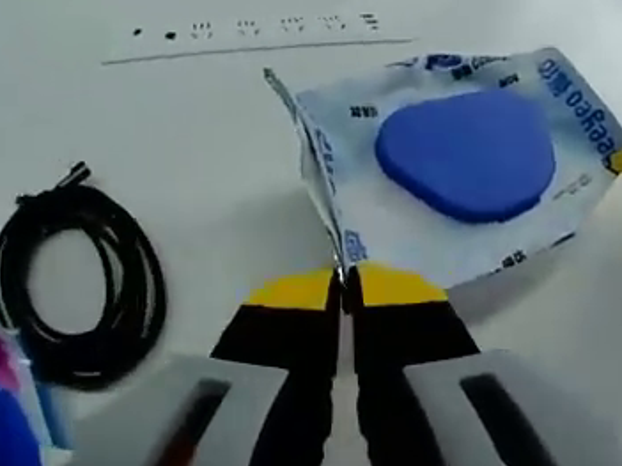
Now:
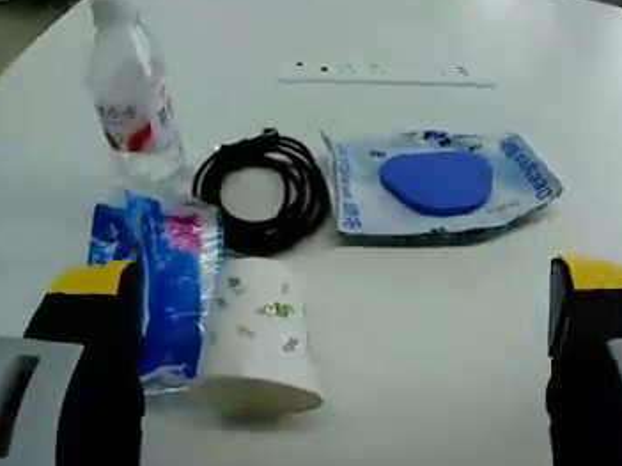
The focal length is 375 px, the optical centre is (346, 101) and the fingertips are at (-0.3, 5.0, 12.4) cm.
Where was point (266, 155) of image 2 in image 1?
[79, 208]
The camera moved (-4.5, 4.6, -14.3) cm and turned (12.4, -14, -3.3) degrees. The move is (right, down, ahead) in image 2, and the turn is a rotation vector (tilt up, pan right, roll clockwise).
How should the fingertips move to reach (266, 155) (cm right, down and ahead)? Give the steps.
Match in image 1: (79, 208)
Lens distortion: too large to triangulate
Depth by eye ≈ 33.4 cm
Right of the camera = (x - centre x) · depth / focal length = (266 - 346) · 33.4 / 375 = -7.1 cm
Down from the camera = (y - centre y) · depth / focal length = (155 - 101) · 33.4 / 375 = 4.8 cm
Offset = (right, down, depth) - fingertips = (-7.1, 4.8, 33.4) - (-0.3, 5.0, 12.4) = (-6.8, -0.2, 21.0) cm
Would the fingertips close on that exact spot? no
